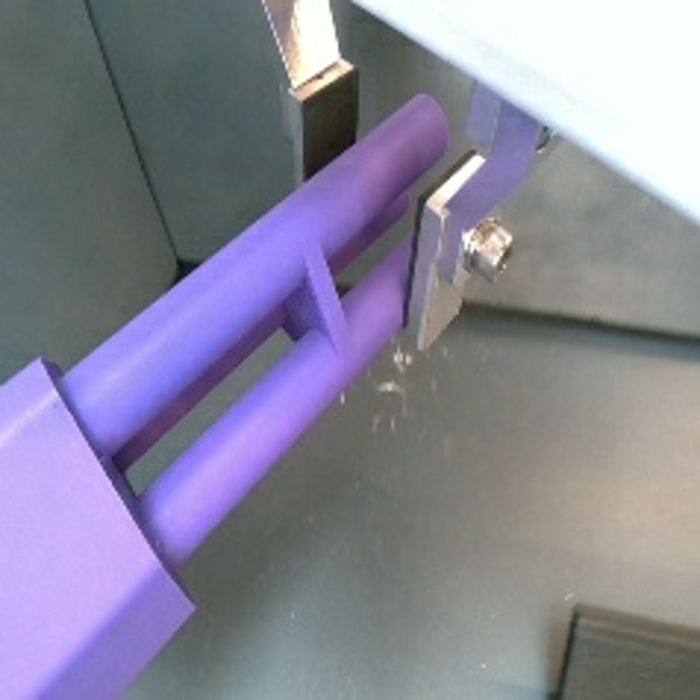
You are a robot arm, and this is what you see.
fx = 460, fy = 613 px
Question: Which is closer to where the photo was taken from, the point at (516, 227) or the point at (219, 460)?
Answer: point at (219, 460)

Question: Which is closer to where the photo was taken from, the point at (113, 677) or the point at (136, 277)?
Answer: point at (113, 677)

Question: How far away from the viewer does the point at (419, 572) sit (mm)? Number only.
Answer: 199

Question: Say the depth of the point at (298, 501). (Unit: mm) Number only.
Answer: 214

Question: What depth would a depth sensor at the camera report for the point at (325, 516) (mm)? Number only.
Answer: 211

